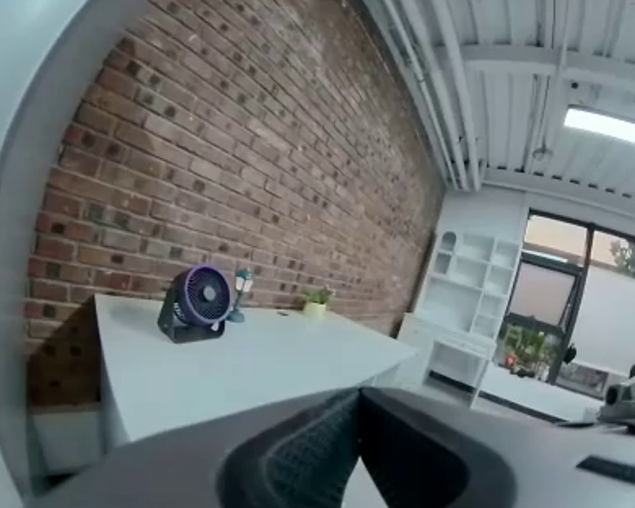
### Depth check: which is nearer the camera, the point at (368, 111) or the point at (562, 389)?
The point at (368, 111)

### How far does the camera sit from the point at (572, 313)? (Unit: feet)
6.7 feet

### Could you work out the distance between the point at (492, 178) and the point at (572, 313)? (Unit: feet)
6.7 feet

### Quick one: the point at (492, 178) or the point at (456, 139), which is farther out from the camera?
The point at (492, 178)

### depth from camera for the point at (472, 266)
(Unit: feet)
8.1 feet

### If you stretched a string from the point at (494, 179) straight to the point at (368, 111), how long would it be? (Unit: feet)
7.6 feet

### Based on this photo, what's the distance between the point at (562, 389) and the point at (472, 266)? (Unit: feet)
6.6 feet

